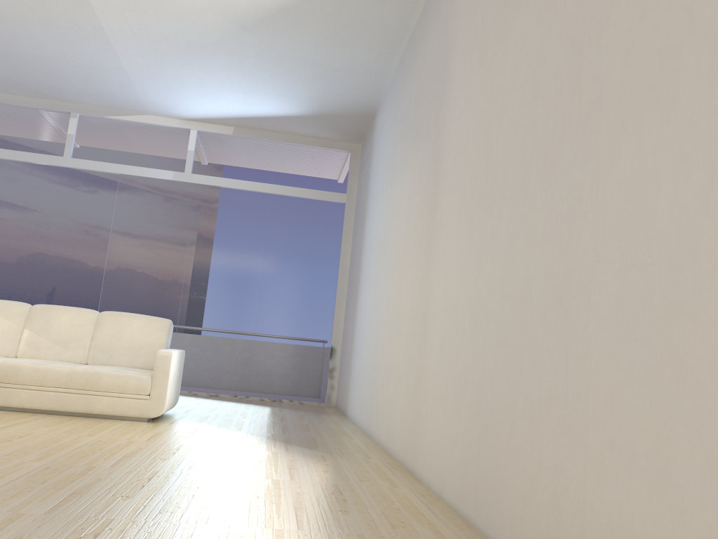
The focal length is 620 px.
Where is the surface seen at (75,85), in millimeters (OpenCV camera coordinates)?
(-3445, -2227, 7552)

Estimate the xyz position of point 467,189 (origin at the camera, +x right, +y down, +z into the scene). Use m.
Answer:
(0.57, -0.42, 3.25)

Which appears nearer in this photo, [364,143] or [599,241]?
[599,241]

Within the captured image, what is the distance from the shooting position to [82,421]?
455 cm

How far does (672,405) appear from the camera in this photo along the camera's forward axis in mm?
1415

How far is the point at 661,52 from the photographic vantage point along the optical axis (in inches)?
63.9

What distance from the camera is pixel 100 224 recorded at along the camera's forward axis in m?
13.4

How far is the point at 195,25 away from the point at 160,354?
10.2 ft

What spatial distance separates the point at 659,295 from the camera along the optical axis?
4.96 ft

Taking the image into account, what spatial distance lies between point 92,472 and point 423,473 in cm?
171

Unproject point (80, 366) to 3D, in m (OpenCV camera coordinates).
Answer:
(-2.20, 0.76, 4.90)

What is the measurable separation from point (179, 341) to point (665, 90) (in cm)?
725

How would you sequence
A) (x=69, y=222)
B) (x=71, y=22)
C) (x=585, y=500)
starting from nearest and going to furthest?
(x=585, y=500), (x=71, y=22), (x=69, y=222)

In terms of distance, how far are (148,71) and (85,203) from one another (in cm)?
720

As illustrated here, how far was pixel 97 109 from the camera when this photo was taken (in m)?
8.21

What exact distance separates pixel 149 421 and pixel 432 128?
312 cm

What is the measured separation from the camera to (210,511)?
2.43 m

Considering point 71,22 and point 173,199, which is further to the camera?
point 173,199

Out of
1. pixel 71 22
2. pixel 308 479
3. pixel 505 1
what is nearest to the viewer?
pixel 505 1

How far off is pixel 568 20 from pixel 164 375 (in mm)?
3906

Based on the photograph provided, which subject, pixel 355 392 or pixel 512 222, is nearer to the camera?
pixel 512 222

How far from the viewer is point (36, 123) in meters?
8.80

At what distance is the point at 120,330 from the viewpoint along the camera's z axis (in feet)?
17.9
